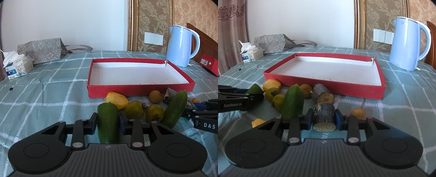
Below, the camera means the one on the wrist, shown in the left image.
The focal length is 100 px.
Operator: Guess how far the yellow fruit @ 117,100 is from the lens. Reply in plain English.
Robot: Looking through the camera, the yellow fruit @ 117,100 is about 186 mm away.
Operator: In terms of depth, which comes first from the camera: the light blue kettle @ 181,46 or the empty red tray @ 140,89? Reply in plain English.
Robot: Weighing the light blue kettle @ 181,46 against the empty red tray @ 140,89 for camera distance, the nearer is the empty red tray.
Operator: Which has the lower depth value, the small brown fruit @ 155,96 or the grey paper bag @ 41,51? Reply in plain English.
Robot: Of the small brown fruit @ 155,96 and the grey paper bag @ 41,51, the camera is closer to the small brown fruit.
Operator: Does the surface at 106,107 or the surface at 67,11 sit farther from the camera? Reply in plain English.
Robot: Of the surface at 106,107 and the surface at 67,11, the more remote from the camera is the surface at 67,11.
